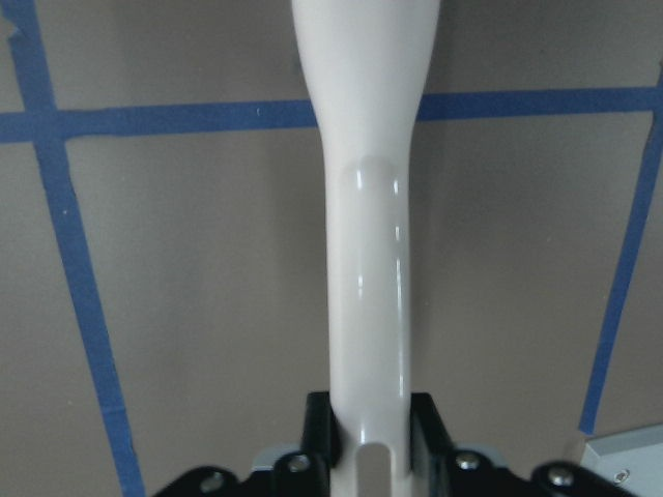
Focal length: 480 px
range to point (116,296): 19 centimeters.
camera-to-point (16,191) distance: 17 centimeters.
Euclidean distance point (64,189) to point (253,418): 13 centimeters.
Euclidean point (116,296)–point (608,109): 22 centimeters.
camera depth of point (205,259): 19 centimeters.
depth at point (253,418): 22 centimeters.
point (608,109) distance from lens: 20 centimeters.
lens-to-point (64,189) distance: 17 centimeters.
